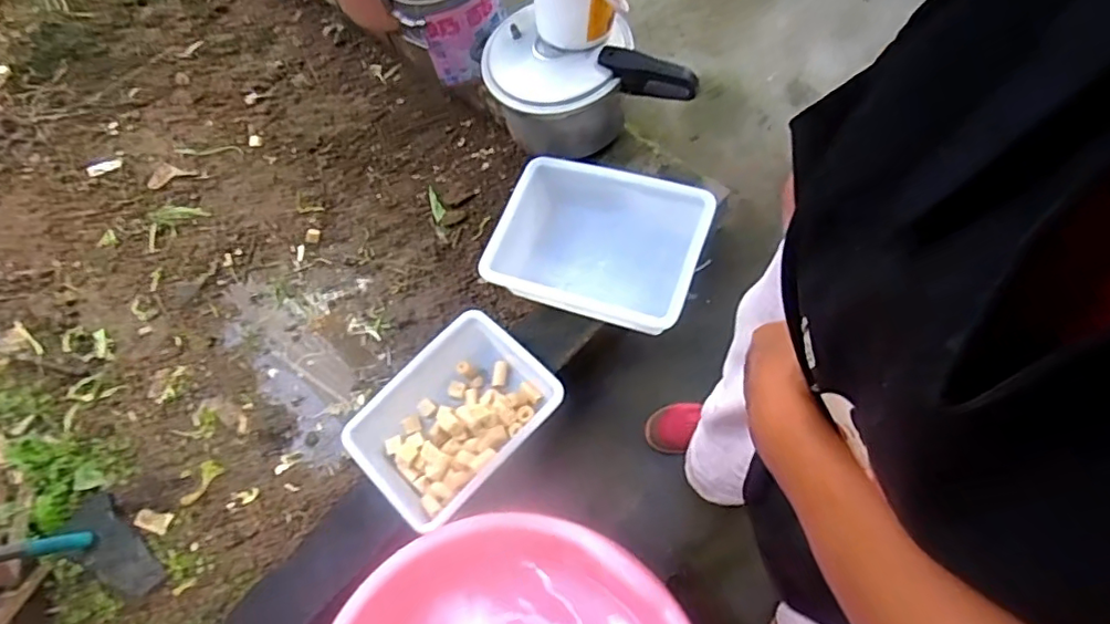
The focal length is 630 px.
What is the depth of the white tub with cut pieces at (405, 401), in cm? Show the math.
Edge pixels: (378, 490), (523, 346)
Physical size: about 34.8 cm
Size in pixels = sqrt((523 - 378)^2 + (490 - 346)^2) = 204 px
Distance from the camera = focal length * physical size / size in pixels = 630 * 34.8 / 204 = 107.5 cm
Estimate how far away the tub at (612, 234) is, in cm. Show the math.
Edge pixels: (503, 212), (696, 269)
Physical size: about 37.9 cm
Size in pixels = sqrt((696 - 503)^2 + (269 - 212)^2) = 201 px
Distance from the camera = focal length * physical size / size in pixels = 630 * 37.9 / 201 = 118.8 cm
